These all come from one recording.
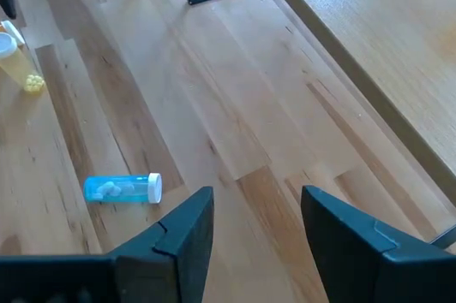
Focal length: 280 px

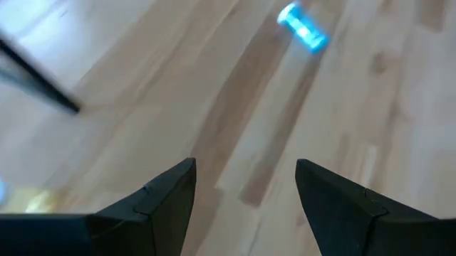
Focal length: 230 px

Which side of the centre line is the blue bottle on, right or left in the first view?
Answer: left
